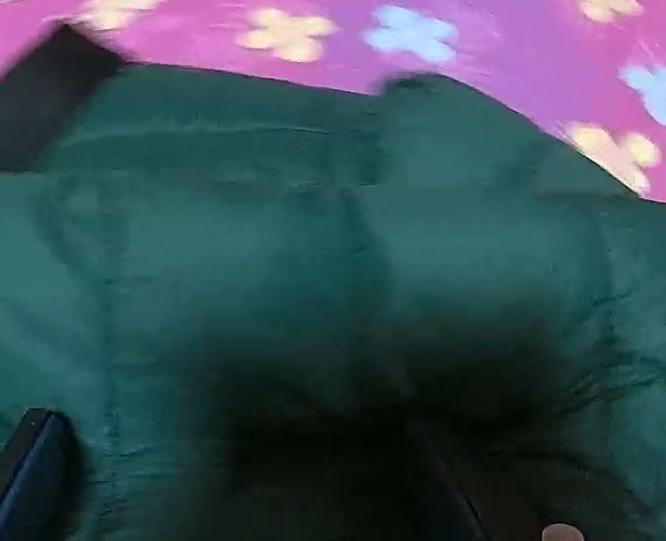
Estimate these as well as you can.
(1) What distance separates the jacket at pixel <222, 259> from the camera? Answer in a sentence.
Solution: From the lens, the jacket at pixel <222, 259> is about 10.2cm away.
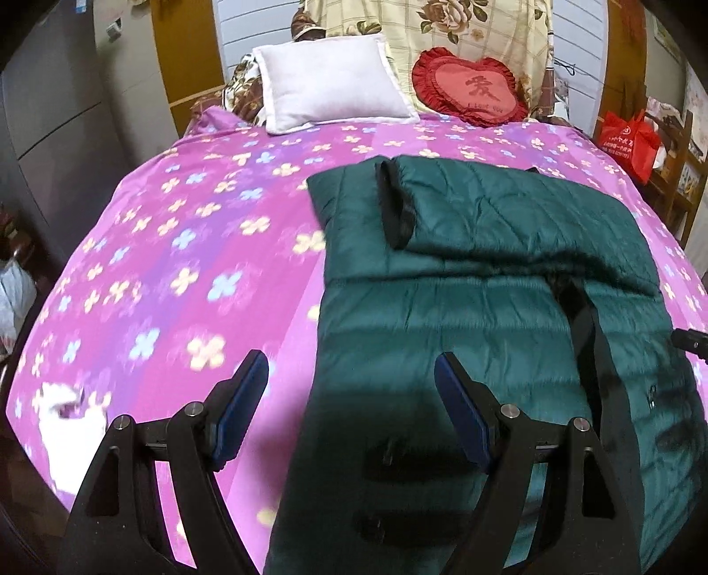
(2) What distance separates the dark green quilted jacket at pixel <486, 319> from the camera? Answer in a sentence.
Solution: From the lens, the dark green quilted jacket at pixel <486, 319> is about 19.2cm away.
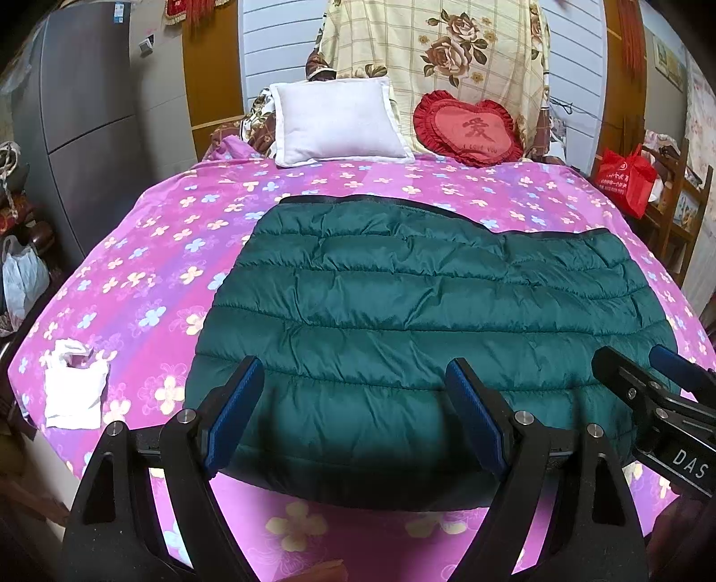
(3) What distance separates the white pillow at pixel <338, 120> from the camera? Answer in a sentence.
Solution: From the lens, the white pillow at pixel <338, 120> is about 73.2cm away.
